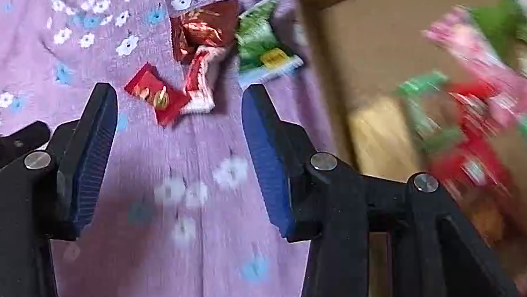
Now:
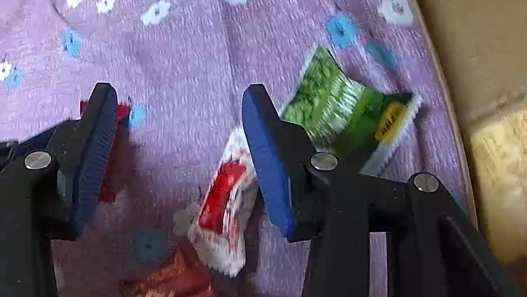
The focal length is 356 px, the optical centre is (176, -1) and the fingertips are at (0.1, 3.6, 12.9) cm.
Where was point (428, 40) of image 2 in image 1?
[319, 57]
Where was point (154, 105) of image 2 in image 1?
[134, 116]
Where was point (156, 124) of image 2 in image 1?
[136, 130]
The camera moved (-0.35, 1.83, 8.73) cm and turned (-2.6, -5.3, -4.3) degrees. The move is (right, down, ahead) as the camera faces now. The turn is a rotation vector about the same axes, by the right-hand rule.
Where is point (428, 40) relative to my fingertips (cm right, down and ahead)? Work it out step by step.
In image 1: (319, 57)
Lens distortion: too large to triangulate
Estimated depth: about 12.6 cm
Right of the camera: about 10.9 cm
Down from the camera: about 1.8 cm
From the fingertips = (right, down, depth) - fingertips = (10.9, 1.8, 12.6) - (0.1, 3.6, 12.9) = (10.8, -1.8, -0.3) cm
Is that point where the fingertips would close? no
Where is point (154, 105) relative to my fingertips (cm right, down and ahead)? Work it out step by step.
In image 1: (134, 116)
Lens distortion: too large to triangulate
Estimated depth: about 22.6 cm
Right of the camera: about -1.4 cm
Down from the camera: about 6.9 cm
From the fingertips = (right, down, depth) - fingertips = (-1.4, 6.9, 22.6) - (0.1, 3.6, 12.9) = (-1.5, 3.3, 9.7) cm
Is that point where the fingertips would close? no
